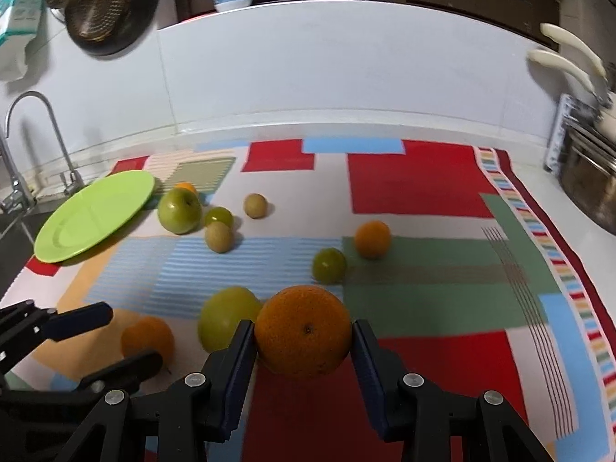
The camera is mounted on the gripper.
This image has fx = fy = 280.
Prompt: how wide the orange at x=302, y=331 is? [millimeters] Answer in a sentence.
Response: The orange at x=302, y=331 is roughly 38 mm across.

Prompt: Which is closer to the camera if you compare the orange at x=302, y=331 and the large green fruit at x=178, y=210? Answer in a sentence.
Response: Of the orange at x=302, y=331 and the large green fruit at x=178, y=210, the lower depth value goes to the orange.

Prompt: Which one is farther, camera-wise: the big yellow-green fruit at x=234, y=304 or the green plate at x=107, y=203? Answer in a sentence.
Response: Seen from the camera, of the big yellow-green fruit at x=234, y=304 and the green plate at x=107, y=203 the further one is the green plate.

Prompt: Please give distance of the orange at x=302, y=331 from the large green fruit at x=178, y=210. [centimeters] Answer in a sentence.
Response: The Euclidean distance from the orange at x=302, y=331 to the large green fruit at x=178, y=210 measures 21.6 cm.

